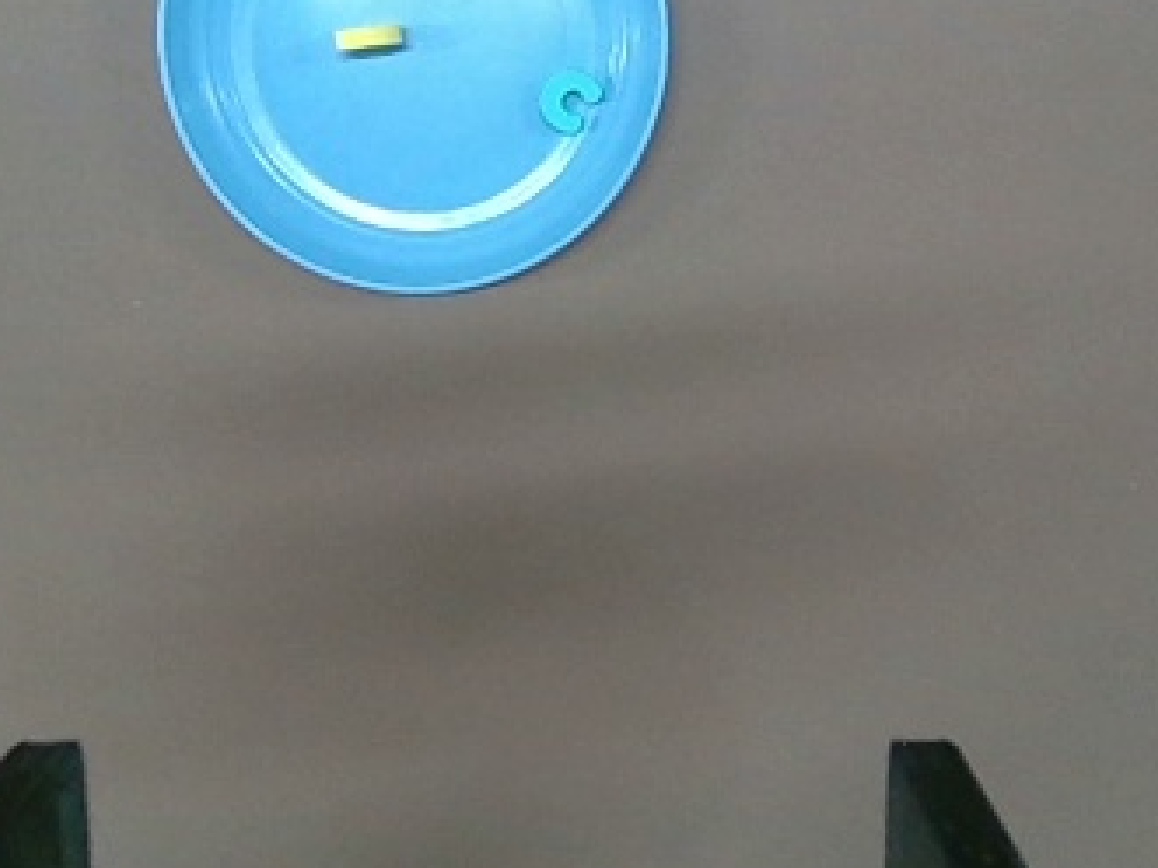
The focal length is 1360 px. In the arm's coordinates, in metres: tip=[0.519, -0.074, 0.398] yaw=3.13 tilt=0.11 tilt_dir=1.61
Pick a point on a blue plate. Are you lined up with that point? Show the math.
Blue plate: pixel (414, 5)
Spot straight below the gripper: (546, 225)
Error right in the picture ≈ -0.051 m
Error up in the picture ≈ 0.086 m
Picture right, in the arm's axes = (cos(yaw), sin(yaw)) = (cos(3.13), sin(3.13)) = (-1.000, 0.012)
Picture up, in the arm's axes = (-sin(yaw), cos(yaw)) = (-0.012, -1.000)
Move = error right × picture right + error up × picture up = -0.051 × (-1.000, 0.012) + 0.086 × (-0.012, -1.000) = (0.050, -0.087) m
New position = tip + move = (0.519, -0.074) + (0.050, -0.087) = (0.569, -0.161) m
Distance to move = √(0.050² + (-0.087)²) = 0.100 m
Lined up (within 0.02 m)? 0.100 ≥ 0.02, so no
